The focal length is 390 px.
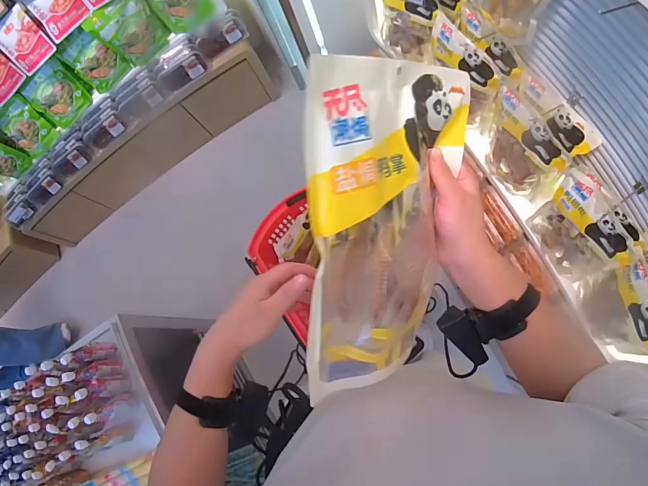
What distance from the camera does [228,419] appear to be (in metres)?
0.398

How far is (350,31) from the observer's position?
117.9 centimetres

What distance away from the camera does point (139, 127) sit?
1432mm

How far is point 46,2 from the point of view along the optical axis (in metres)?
0.880

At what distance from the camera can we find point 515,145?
2.506 feet

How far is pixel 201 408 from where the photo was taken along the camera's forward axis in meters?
0.378

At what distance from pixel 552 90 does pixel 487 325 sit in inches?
22.90

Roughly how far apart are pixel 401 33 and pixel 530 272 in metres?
0.719

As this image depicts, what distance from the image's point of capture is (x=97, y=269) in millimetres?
2014

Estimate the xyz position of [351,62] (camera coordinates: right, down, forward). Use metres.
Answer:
(0.018, -0.122, 0.246)

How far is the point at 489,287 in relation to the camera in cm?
36.0

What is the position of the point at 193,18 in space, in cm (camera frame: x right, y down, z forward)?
(-51.5, -86.2, 127.9)

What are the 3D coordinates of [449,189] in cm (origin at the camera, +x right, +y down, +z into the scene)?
(12.0, -5.1, 36.1)

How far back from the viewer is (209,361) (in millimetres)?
394
